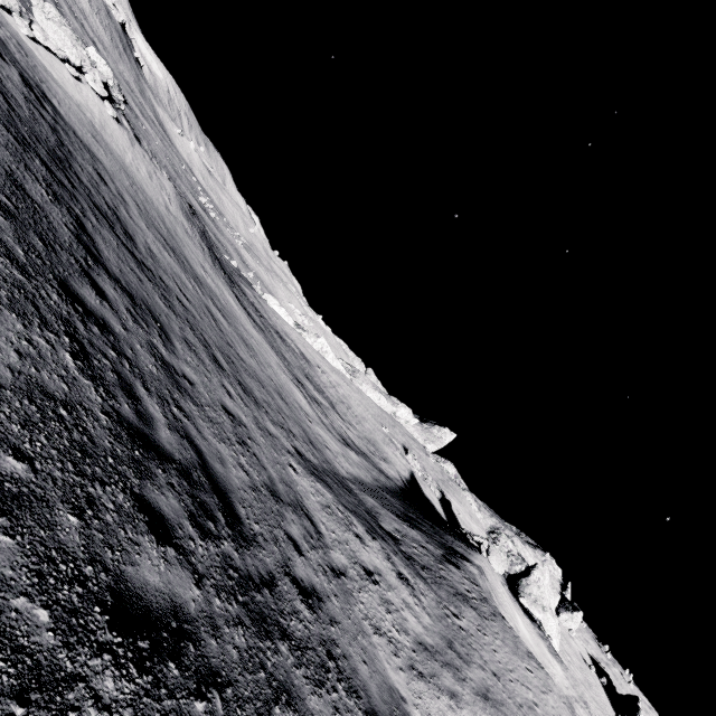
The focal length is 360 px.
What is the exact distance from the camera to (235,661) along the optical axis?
352 centimetres

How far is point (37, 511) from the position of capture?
2.49m

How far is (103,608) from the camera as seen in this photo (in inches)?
99.7

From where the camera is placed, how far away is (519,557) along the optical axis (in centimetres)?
3953

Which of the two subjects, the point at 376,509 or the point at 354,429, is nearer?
the point at 376,509

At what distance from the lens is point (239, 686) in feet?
11.1

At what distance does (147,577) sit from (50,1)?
113149mm

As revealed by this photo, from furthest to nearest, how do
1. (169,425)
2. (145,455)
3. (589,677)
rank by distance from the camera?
(589,677), (169,425), (145,455)

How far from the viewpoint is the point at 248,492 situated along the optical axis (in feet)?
21.7

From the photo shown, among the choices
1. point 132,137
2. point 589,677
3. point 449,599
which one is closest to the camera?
point 449,599

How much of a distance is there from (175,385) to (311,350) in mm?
30522

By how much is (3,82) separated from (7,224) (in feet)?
23.2

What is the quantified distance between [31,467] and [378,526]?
41.5ft

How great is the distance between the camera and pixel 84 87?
15688mm

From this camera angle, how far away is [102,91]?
16.4 m

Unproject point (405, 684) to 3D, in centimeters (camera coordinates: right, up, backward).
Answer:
(102, -696, -764)

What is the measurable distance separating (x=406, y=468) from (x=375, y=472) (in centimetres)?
1340

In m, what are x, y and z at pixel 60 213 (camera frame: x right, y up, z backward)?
(-5.13, 2.50, -6.18)

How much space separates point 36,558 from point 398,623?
9.33 metres

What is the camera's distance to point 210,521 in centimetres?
473

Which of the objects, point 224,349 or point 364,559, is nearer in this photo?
point 364,559

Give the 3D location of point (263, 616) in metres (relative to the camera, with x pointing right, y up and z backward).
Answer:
(-1.20, -3.29, -4.55)
